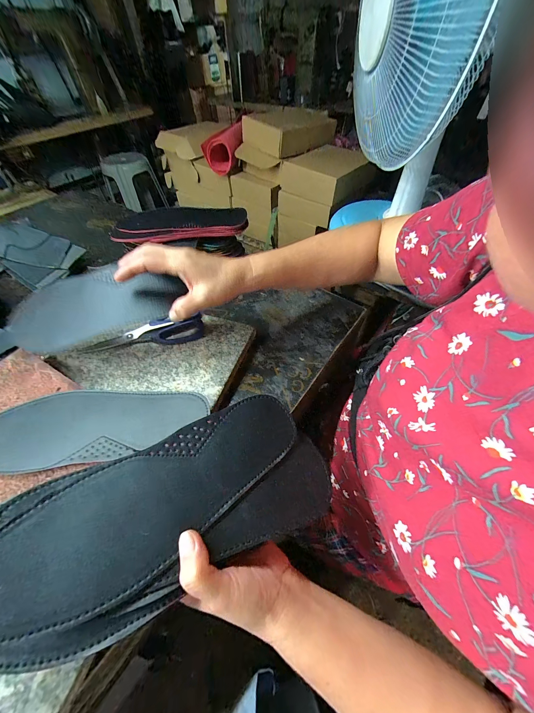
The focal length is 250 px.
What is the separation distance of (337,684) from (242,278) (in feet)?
1.19

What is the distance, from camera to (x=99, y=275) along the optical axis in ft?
1.02

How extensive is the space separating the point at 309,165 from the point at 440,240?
74.9cm

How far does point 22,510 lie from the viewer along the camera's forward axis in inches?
7.26

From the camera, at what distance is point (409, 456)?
0.757 feet

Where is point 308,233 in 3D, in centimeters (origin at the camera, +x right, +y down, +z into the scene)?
(15.5, -45.8, 93.5)

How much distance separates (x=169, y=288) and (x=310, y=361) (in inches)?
8.56

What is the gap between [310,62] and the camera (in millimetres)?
1385

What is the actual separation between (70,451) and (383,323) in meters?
0.46

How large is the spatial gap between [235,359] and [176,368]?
0.276ft

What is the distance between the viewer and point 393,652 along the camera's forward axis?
0.671 feet

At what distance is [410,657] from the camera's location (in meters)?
0.20

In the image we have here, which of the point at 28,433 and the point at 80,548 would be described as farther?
the point at 28,433

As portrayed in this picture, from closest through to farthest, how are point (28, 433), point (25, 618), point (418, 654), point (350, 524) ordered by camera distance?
point (25, 618) < point (418, 654) < point (28, 433) < point (350, 524)

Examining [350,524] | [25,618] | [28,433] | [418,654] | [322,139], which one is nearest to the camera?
[25,618]

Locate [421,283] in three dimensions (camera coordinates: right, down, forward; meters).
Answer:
(0.178, -0.084, 0.288)

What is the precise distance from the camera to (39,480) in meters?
0.25

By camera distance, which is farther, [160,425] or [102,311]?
[102,311]

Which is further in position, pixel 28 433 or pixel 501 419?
pixel 28 433

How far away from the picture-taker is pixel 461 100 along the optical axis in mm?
379

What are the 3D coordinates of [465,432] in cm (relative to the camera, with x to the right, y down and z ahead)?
(14.2, 5.4, 17.9)

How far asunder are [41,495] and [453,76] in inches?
26.22

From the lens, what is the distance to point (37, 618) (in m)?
0.16
